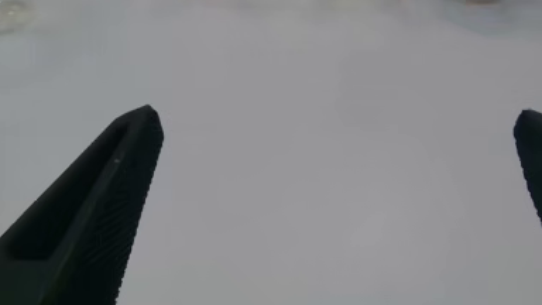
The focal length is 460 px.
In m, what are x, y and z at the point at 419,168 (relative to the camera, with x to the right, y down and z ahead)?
(0.102, 0.011, 0.308)

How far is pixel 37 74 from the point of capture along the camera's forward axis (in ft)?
1.280

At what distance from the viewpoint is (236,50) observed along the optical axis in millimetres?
412

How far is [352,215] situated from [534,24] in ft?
1.028

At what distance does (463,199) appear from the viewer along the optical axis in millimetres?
289

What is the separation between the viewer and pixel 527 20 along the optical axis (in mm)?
445

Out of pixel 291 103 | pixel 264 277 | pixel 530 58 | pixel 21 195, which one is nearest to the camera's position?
pixel 264 277

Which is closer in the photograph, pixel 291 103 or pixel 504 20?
pixel 291 103

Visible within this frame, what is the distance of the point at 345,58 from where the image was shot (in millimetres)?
401

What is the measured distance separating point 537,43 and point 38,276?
1.510ft

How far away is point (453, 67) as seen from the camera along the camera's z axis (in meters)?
0.390

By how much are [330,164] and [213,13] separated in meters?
0.229

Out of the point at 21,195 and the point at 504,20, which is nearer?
the point at 21,195

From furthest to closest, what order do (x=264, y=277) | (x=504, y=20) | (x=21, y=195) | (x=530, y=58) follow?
1. (x=504, y=20)
2. (x=530, y=58)
3. (x=21, y=195)
4. (x=264, y=277)

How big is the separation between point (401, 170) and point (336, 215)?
60 mm

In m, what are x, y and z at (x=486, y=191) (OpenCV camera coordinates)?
(0.142, 0.026, 0.293)

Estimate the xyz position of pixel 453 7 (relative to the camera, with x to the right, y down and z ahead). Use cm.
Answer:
(19.2, -15.1, 46.3)

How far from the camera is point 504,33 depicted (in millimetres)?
428

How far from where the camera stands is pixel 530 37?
0.422 m

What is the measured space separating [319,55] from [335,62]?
0.017 metres

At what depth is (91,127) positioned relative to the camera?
342mm

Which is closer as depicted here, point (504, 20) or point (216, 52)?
point (216, 52)

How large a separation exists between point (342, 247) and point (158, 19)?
0.989ft
